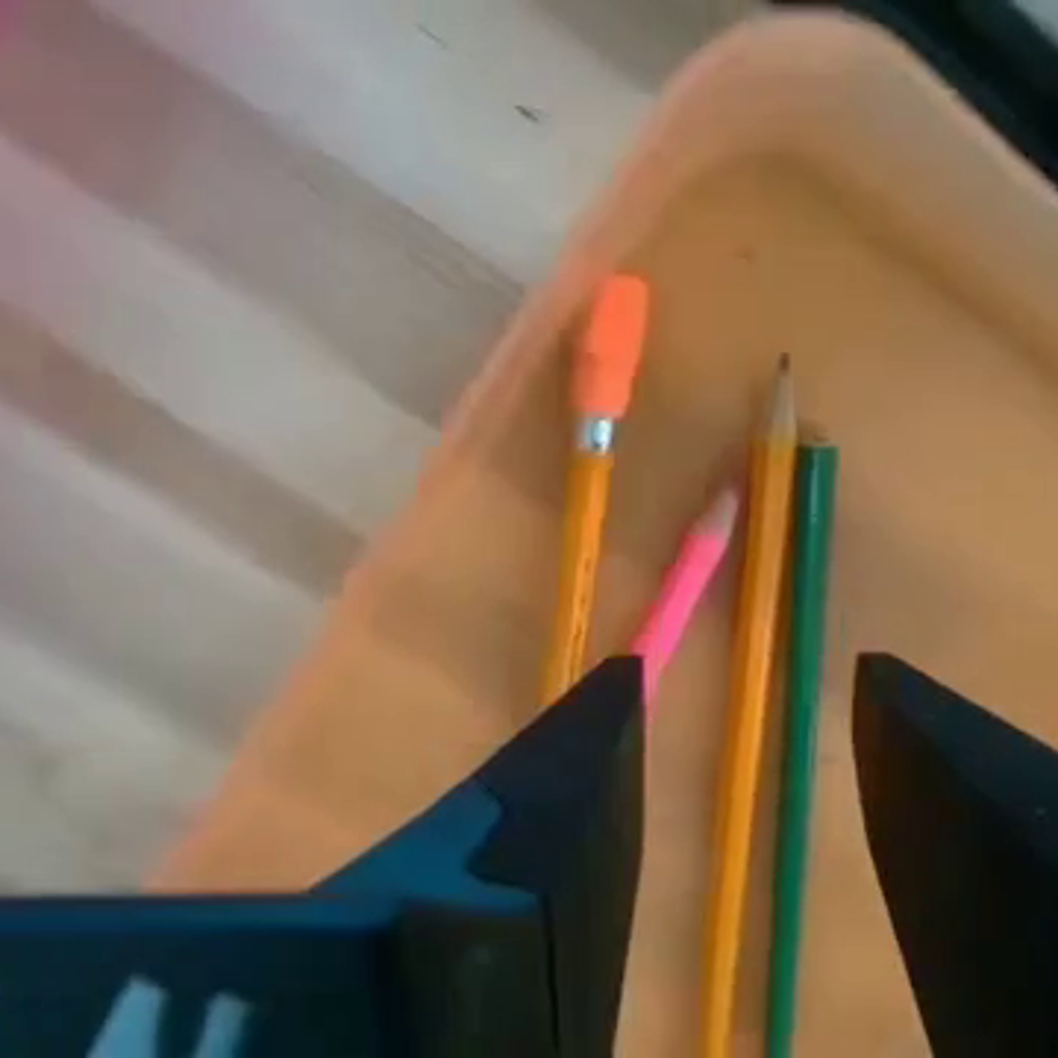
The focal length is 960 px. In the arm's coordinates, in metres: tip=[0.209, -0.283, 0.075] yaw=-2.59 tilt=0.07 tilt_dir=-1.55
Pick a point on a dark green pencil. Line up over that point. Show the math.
Dark green pencil: at (812, 518)
Where the gripper would land: (710, 502)
Error right in the image ≈ 0.020 m
Error up in the image ≈ -0.003 m
Image right, in the arm's axes = (cos(yaw), sin(yaw)) = (cos(-2.59), sin(-2.59)) = (-0.852, -0.524)
Image up, in the arm's axes = (-sin(yaw), cos(yaw)) = (0.524, -0.852)
Move = error right × image right + error up × image up = 0.020 × (-0.852, -0.524) + (-0.003) × (0.524, -0.852) = (-0.019, -0.008) m
Goal = tip + move = (0.209, -0.283) + (-0.019, -0.008) = (0.190, -0.291) m
Length of the move = √((-0.019)² + (-0.008)²) = 0.021 m
Lined up already (within 0.02 m)? 0.021 ≥ 0.02, so no
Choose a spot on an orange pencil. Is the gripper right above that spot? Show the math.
Orange pencil: at (774, 456)
Where the gripper would land: (710, 502)
Error right in the image ≈ 0.012 m
Error up in the image ≈ 0.009 m
Image right, in the arm's axes = (cos(yaw), sin(yaw)) = (cos(-2.59), sin(-2.59)) = (-0.852, -0.524)
Image up, in the arm's axes = (-sin(yaw), cos(yaw)) = (0.524, -0.852)
Move = error right × image right + error up × image up = 0.012 × (-0.852, -0.524) + 0.009 × (0.524, -0.852) = (-0.006, -0.014) m
Goal = tip + move = (0.209, -0.283) + (-0.006, -0.014) = (0.203, -0.297) m
Length of the move = √((-0.006)² + (-0.014)²) = 0.015 m
Lined up (within 0.02 m)? 0.015 < 0.02, so yes
